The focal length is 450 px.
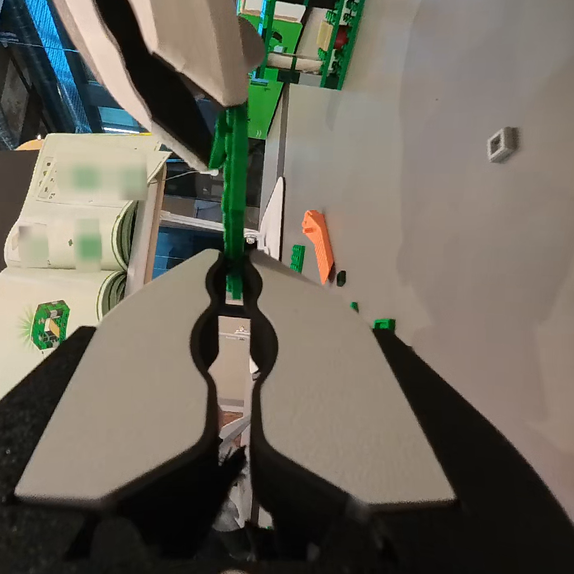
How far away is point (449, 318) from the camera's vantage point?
0.167m

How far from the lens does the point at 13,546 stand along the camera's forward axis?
0.054 meters

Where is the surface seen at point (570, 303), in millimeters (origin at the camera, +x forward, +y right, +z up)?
(118, 66, -4)

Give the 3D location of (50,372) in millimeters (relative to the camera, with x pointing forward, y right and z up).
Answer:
(79, -44, -16)

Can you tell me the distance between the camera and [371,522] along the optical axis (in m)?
0.064

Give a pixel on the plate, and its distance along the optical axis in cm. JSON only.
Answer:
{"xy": [233, 191], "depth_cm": 11.1}

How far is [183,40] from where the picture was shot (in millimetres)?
98

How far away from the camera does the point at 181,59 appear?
99 mm

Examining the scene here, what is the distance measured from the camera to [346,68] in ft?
1.084

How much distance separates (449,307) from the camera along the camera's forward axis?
16.8 centimetres

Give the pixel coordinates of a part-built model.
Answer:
(314, 28)

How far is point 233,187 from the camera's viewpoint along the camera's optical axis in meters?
0.111

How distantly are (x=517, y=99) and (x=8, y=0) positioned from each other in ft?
16.781
